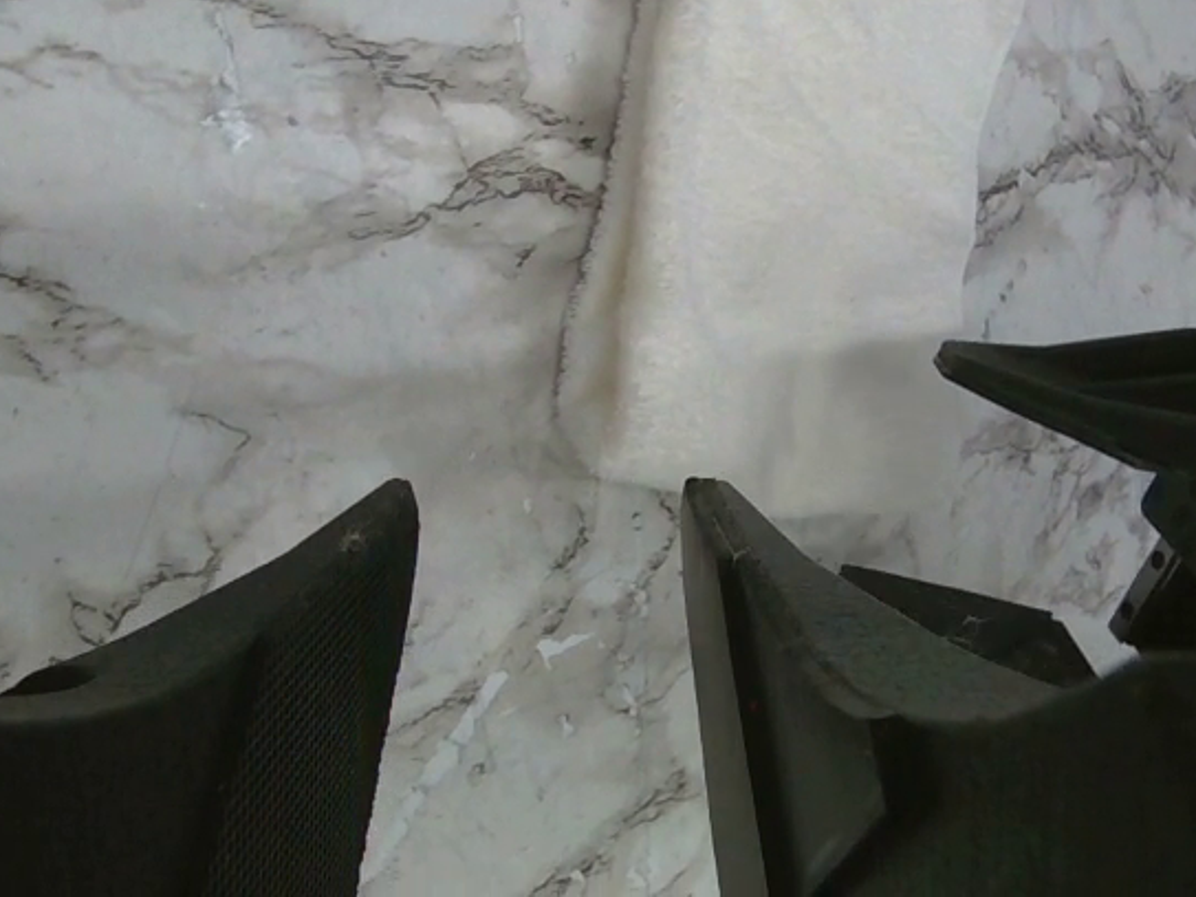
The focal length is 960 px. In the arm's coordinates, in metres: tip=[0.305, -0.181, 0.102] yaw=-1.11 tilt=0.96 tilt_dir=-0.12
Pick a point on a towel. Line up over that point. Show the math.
Towel: at (763, 311)
Where the gripper would land: (315, 423)
Error right in the image ~ 0.135 m
Error up in the image ~ 0.021 m
Image right, in the arm's axes = (cos(yaw), sin(yaw)) = (cos(-1.11), sin(-1.11)) = (0.445, -0.896)
Image up, in the arm's axes = (-sin(yaw), cos(yaw)) = (0.896, 0.445)
Move = error right * image right + error up * image up = 0.135 * (0.445, -0.896) + 0.021 * (0.896, 0.445) = (0.079, -0.112) m
Goal = tip + move = (0.305, -0.181) + (0.079, -0.112) = (0.384, -0.293) m
Length of the move = sqrt(0.079**2 + (-0.112)**2) = 0.137 m
Lined up before moving (within 0.02 m)? 0.137 >= 0.02, so no
